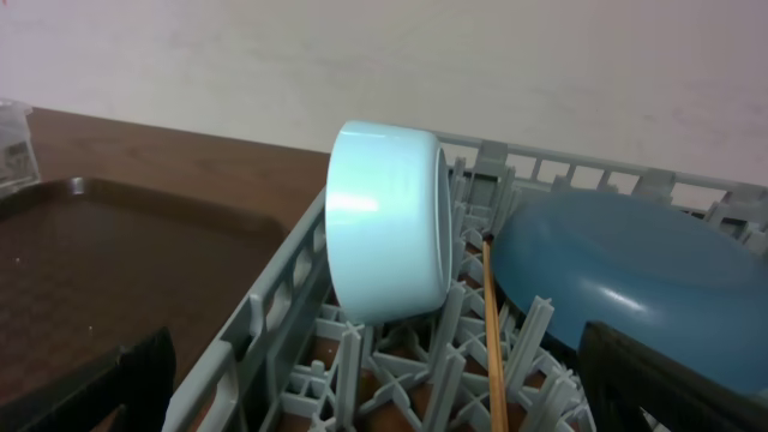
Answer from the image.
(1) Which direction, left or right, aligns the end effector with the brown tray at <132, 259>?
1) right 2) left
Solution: 2) left
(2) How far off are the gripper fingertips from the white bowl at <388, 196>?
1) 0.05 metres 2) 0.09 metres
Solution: 2) 0.09 metres
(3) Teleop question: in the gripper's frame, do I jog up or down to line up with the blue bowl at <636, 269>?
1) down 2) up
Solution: 1) down
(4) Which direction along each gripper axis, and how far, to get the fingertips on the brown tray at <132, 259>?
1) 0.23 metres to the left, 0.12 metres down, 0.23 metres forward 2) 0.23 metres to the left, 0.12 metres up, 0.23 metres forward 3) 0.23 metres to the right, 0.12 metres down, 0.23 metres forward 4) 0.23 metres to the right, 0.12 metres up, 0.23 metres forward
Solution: 1) 0.23 metres to the left, 0.12 metres down, 0.23 metres forward
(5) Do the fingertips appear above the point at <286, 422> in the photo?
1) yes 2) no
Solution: 1) yes
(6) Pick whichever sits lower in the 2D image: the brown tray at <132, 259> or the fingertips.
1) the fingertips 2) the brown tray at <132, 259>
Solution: 1) the fingertips
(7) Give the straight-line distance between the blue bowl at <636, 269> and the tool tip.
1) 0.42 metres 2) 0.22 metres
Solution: 2) 0.22 metres
